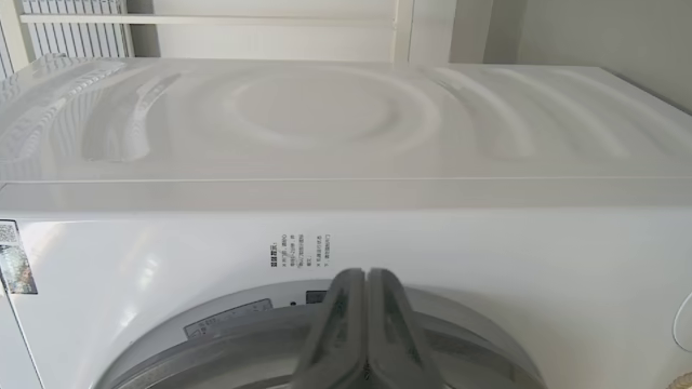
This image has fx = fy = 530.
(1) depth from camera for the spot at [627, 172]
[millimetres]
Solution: 488
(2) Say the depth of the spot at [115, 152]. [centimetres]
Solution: 50.2
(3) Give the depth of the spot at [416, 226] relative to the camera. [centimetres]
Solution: 41.5
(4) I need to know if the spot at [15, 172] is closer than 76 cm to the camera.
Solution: yep
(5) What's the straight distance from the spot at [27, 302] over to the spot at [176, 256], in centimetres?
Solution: 14.9
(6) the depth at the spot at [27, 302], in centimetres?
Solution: 44.2
